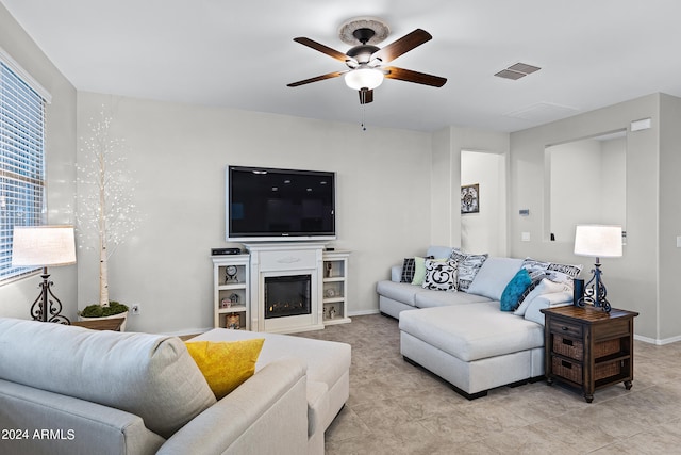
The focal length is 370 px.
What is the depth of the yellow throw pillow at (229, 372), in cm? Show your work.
Edge pixels: (185, 342), (264, 342)
Real span ≈ 28.9 cm
Span in pixels = 264 - 185 = 79 px
Depth = focal length * real span / span in pixels = 370 * 28.9 / 79 = 135.4 cm
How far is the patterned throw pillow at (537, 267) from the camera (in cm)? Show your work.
Edge pixels: (522, 264), (548, 270)
Real span ≈ 25.8 cm
Span in pixels = sqrt((548 - 522)^2 + (270 - 264)^2) = 27 px
Depth = focal length * real span / span in pixels = 370 * 25.8 / 27 = 353.6 cm
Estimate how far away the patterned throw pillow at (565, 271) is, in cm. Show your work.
Edge pixels: (546, 269), (581, 272)
Real span ≈ 33.3 cm
Span in pixels = sqrt((581 - 546)^2 + (272 - 269)^2) = 35 px
Depth = focal length * real span / span in pixels = 370 * 33.3 / 35 = 352.0 cm
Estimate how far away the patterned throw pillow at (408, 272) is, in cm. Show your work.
Edge pixels: (410, 257), (406, 283)
Real span ≈ 34.7 cm
Span in pixels = sqrt((410 - 406)^2 + (283 - 257)^2) = 26 px
Depth = focal length * real span / span in pixels = 370 * 34.7 / 26 = 493.8 cm
